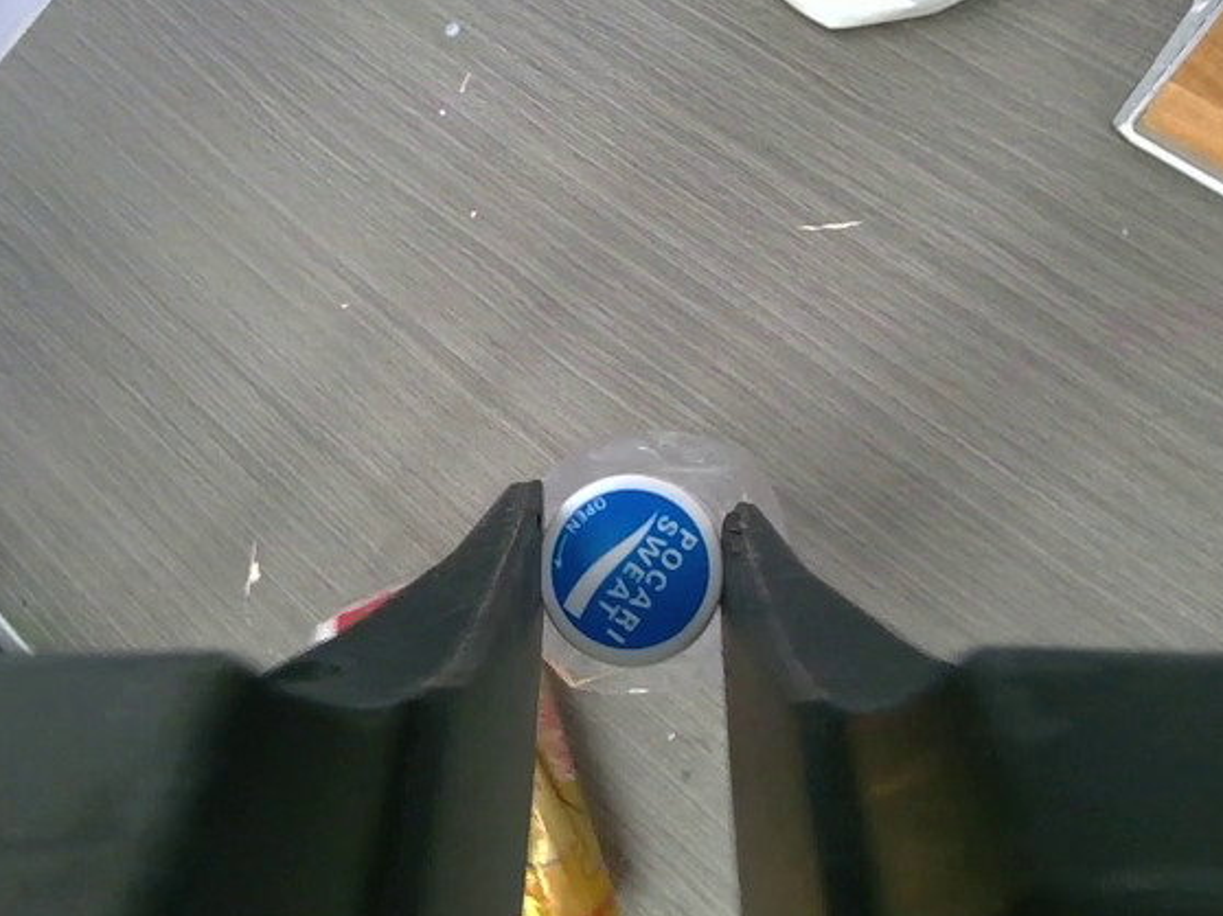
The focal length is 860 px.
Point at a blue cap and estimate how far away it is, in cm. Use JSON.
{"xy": [632, 566], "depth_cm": 13.2}
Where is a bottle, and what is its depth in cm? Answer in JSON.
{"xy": [636, 507], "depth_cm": 13.4}
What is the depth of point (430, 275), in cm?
38.7
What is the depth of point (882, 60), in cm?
36.2
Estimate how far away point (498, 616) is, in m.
0.099
